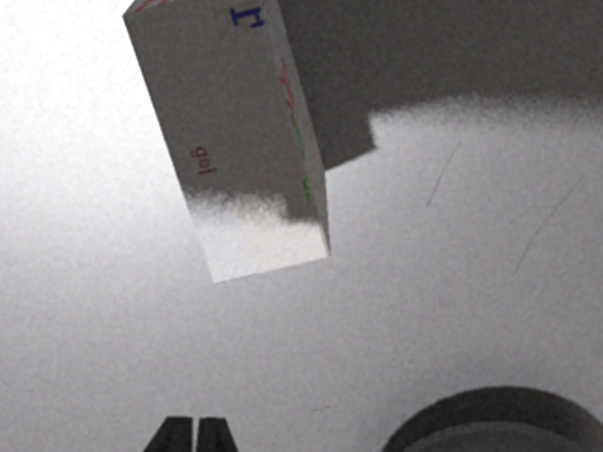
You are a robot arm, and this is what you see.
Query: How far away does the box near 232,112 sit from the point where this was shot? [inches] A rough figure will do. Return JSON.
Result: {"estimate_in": 8}
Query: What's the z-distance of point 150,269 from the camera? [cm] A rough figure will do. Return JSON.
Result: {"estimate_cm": 29}
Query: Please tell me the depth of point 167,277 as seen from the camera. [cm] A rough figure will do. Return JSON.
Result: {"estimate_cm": 30}
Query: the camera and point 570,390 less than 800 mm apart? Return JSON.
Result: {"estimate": true}
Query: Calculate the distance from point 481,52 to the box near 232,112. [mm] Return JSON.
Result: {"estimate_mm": 88}
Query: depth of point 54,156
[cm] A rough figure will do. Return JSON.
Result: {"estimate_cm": 28}
